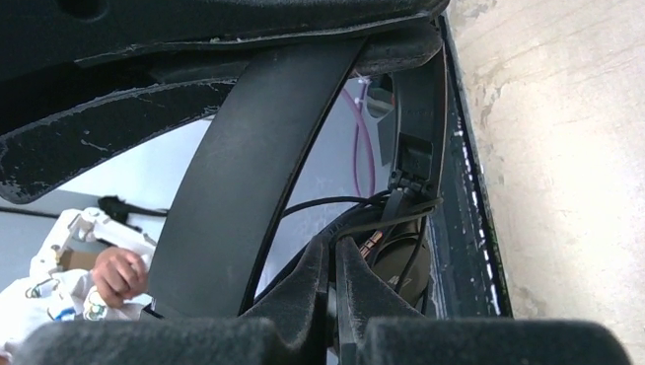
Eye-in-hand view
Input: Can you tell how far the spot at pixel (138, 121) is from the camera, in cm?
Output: Its depth is about 11.8 cm.
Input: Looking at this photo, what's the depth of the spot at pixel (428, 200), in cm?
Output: Its depth is about 20.3 cm.
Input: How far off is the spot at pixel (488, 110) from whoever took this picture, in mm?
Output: The spot at pixel (488, 110) sits about 414 mm away.
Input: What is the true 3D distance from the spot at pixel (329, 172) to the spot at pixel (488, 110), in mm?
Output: 298 mm or so.
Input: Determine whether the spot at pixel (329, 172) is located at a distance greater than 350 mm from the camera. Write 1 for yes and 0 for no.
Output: 1
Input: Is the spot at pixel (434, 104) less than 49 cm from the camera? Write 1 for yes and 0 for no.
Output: 1
